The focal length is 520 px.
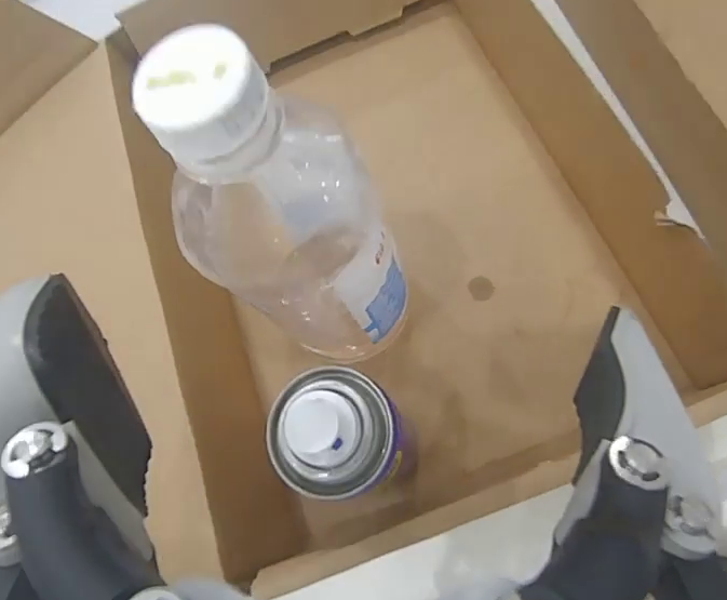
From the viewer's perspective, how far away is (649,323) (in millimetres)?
256

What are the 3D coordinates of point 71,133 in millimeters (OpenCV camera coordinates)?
(-172, -98, 291)

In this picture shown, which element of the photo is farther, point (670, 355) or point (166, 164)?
point (166, 164)

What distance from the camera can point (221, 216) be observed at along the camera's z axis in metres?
0.143

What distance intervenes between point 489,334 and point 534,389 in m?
0.034

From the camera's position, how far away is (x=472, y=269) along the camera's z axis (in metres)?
0.281

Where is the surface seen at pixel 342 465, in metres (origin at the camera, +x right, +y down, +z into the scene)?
(-0.006, 0.050, 0.157)

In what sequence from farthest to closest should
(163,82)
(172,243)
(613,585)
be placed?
(172,243) → (163,82) → (613,585)

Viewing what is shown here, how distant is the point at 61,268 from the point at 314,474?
19.6 cm

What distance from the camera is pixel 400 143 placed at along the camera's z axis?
1.027 ft

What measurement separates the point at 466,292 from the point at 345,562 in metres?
0.146

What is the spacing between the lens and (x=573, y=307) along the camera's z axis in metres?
0.265

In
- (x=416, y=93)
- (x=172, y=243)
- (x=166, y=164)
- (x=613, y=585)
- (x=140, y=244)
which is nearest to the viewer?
(x=613, y=585)

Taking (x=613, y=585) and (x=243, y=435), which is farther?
(x=243, y=435)

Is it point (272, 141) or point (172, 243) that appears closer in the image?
point (272, 141)

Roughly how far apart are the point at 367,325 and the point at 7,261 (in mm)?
226

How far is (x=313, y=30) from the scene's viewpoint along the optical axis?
32.9 cm

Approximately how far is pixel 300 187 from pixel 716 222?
21.4 cm

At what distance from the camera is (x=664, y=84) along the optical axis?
0.243 metres

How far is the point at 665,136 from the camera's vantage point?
260 millimetres

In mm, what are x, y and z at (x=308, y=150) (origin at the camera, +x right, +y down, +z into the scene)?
(-15, -42, 145)

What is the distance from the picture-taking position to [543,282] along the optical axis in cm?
27.2

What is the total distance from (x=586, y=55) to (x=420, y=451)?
0.252 m
